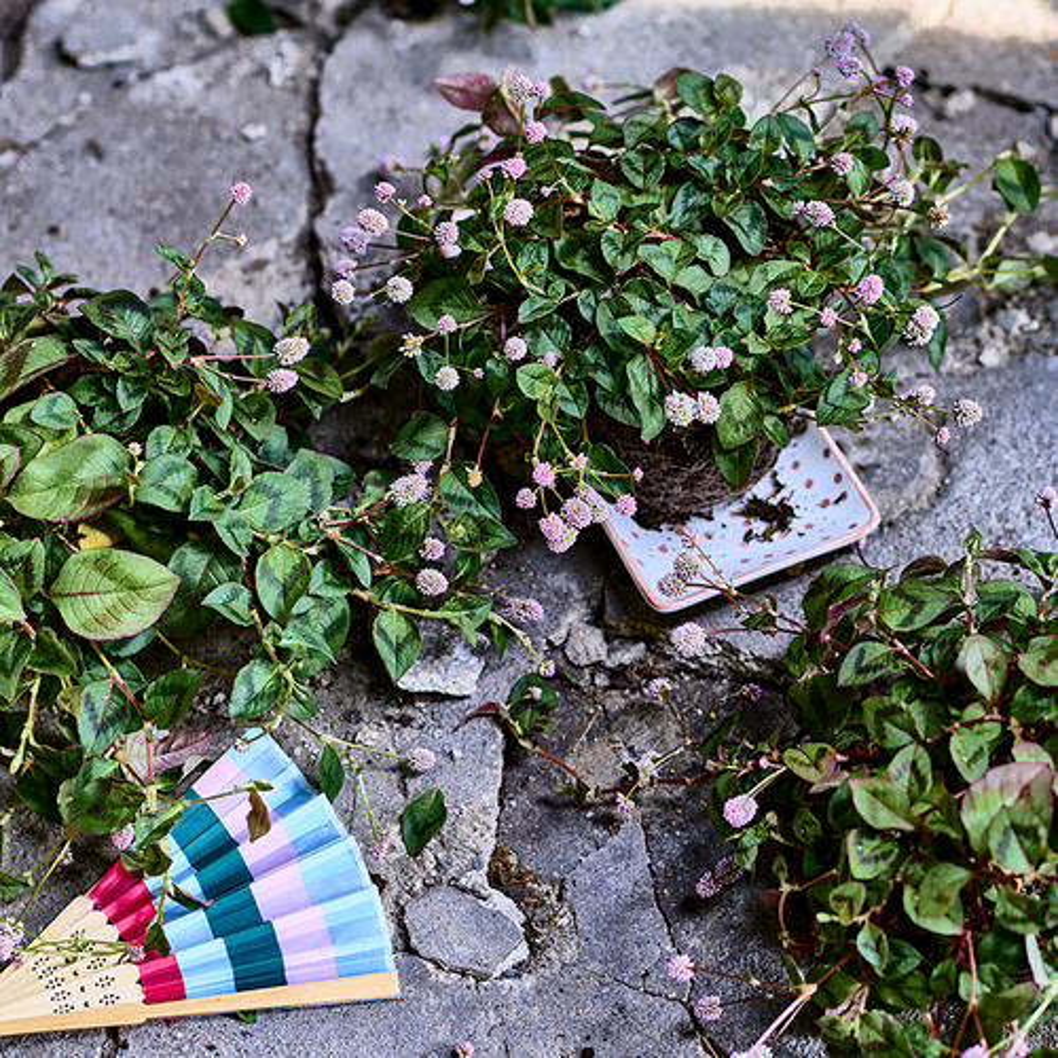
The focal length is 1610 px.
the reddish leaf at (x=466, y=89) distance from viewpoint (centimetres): 85.7
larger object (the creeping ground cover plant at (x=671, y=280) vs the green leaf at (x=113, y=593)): creeping ground cover plant
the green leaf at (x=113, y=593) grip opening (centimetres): 4.1
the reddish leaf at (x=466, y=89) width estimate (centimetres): 1.8
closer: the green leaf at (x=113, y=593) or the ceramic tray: green leaf
